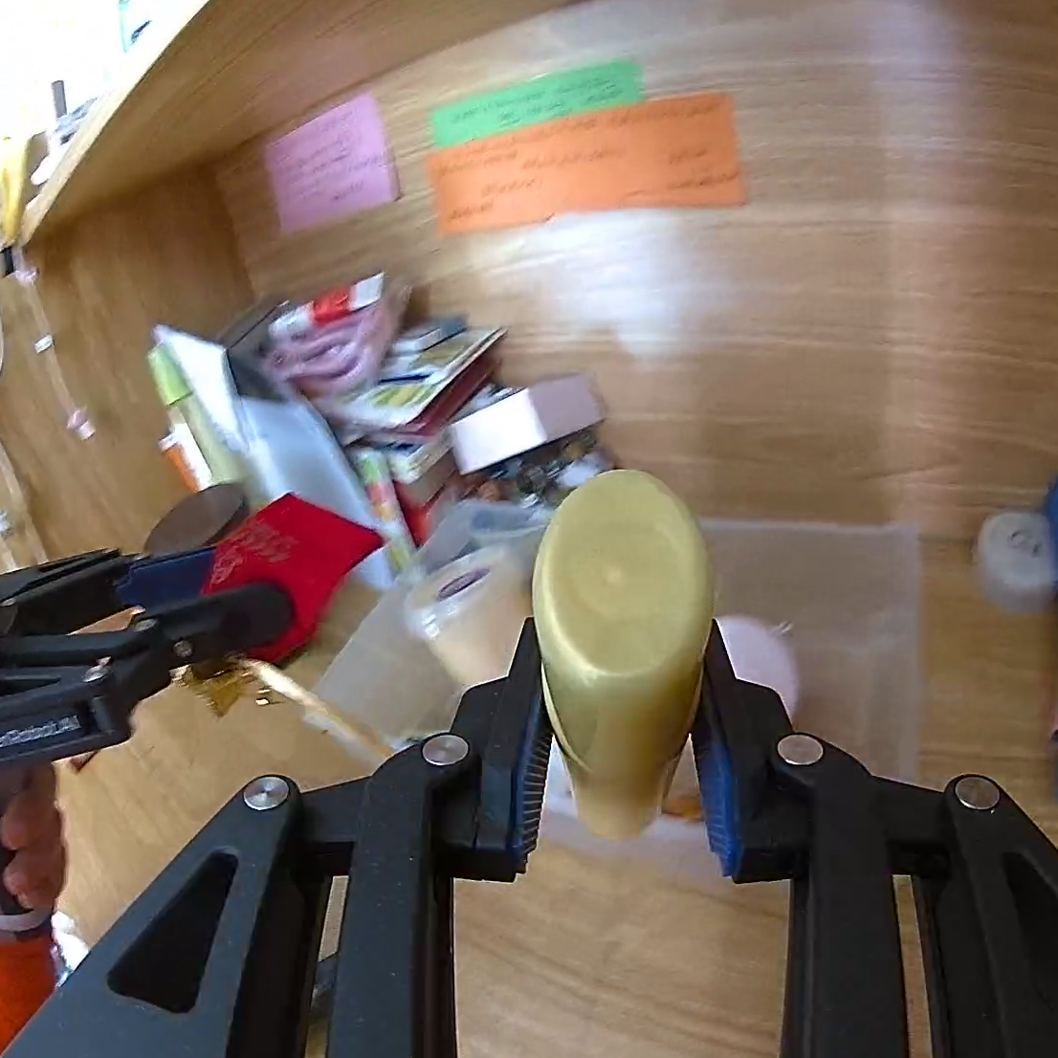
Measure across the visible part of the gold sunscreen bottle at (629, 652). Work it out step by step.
Real size ≈ 2.2 cm
Opposite edges: (541, 656), (706, 650)
Size in the image = sqrt((706 - 541)^2 + (656 - 650)^2) = 165 px
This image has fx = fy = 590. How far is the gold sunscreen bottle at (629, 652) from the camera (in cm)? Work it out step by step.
Depth = focal length * real size / size in the image = 590 * 2.2 / 165 = 7.9 cm
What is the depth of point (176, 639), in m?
0.126
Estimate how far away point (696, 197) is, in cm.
28.9
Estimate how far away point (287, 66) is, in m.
0.213
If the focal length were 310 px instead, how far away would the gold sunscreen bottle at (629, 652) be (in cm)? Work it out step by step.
Depth = focal length * real size / size in the image = 310 * 2.2 / 165 = 4.1 cm
